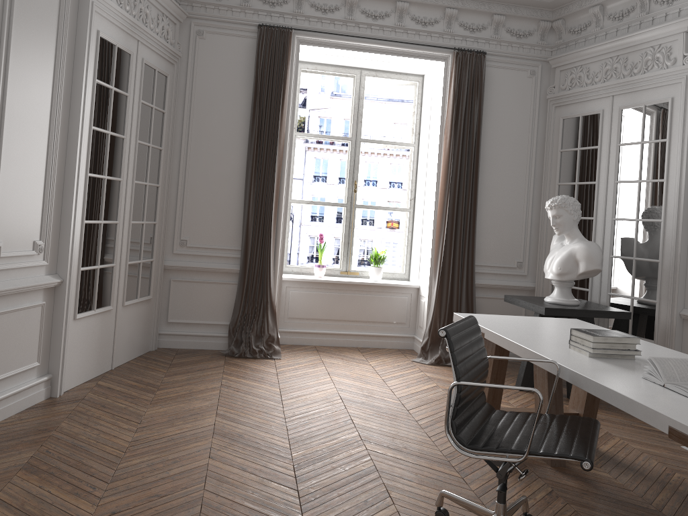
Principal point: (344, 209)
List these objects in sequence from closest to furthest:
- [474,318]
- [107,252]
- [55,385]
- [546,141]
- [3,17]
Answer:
[474,318] → [3,17] → [55,385] → [107,252] → [546,141]

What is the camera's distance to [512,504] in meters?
2.53

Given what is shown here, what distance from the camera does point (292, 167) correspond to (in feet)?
21.2

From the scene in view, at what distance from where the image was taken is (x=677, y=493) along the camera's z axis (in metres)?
3.15

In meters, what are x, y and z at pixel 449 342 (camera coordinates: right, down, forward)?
(0.41, 0.52, 2.30)

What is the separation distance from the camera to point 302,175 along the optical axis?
9359 millimetres

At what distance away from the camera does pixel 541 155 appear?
6.22 m

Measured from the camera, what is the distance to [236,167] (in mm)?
5718

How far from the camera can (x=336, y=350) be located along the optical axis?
6009mm

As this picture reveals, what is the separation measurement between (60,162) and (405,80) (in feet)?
12.9

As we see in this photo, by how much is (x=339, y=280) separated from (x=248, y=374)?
162cm

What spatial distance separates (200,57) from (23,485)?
158 inches

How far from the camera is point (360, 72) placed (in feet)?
21.6

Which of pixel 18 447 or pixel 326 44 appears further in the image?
pixel 326 44

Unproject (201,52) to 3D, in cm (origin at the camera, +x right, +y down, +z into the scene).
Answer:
(-136, -151, 567)

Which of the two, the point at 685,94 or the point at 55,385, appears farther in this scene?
the point at 685,94

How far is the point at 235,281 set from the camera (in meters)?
5.71

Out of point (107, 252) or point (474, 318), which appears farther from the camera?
point (107, 252)

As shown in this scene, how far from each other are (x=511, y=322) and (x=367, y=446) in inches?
46.5

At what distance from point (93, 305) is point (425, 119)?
3.87m

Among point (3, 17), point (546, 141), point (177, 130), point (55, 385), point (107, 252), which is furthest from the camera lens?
point (546, 141)

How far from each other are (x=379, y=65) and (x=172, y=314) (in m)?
3.34

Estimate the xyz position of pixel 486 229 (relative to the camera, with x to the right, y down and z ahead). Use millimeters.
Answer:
(1470, 202, 6115)
